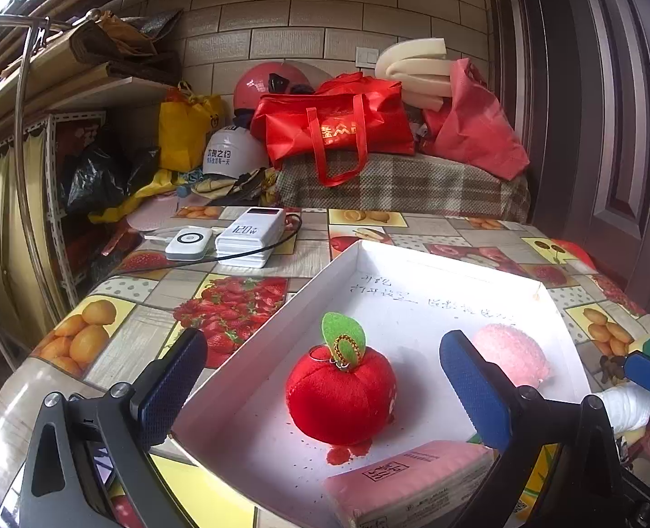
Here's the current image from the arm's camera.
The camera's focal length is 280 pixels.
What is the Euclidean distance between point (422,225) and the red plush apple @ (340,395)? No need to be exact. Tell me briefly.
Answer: Best guess: 19 inches.
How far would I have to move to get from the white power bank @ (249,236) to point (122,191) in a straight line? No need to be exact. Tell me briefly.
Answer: That's roughly 25 inches.
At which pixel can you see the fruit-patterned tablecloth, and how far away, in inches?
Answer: (231,304), 11 inches
